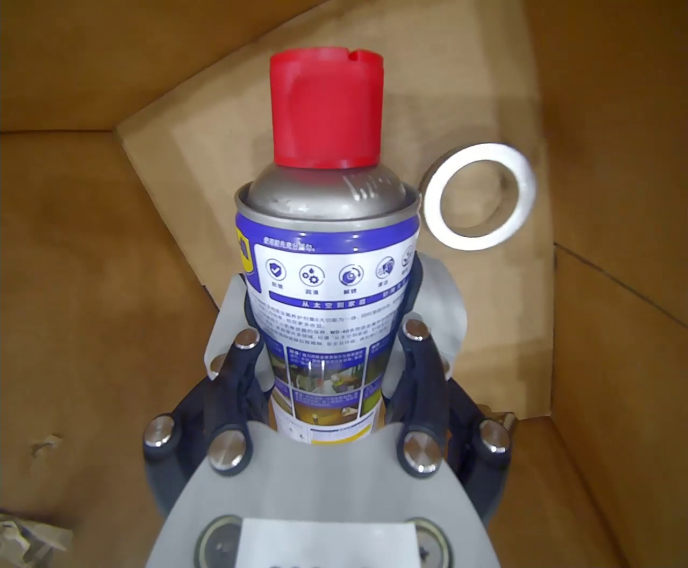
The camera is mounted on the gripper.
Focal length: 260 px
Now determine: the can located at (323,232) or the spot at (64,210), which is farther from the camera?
I think the spot at (64,210).
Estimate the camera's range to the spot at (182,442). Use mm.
The camera is 69 mm from the spot at (182,442).
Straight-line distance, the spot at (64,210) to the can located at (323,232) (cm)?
Best guess: 13.1 cm.
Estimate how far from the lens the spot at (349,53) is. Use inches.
Somewhere near 2.4 in.
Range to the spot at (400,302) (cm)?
Around 9.1 cm.
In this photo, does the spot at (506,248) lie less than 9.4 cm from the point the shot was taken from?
nope
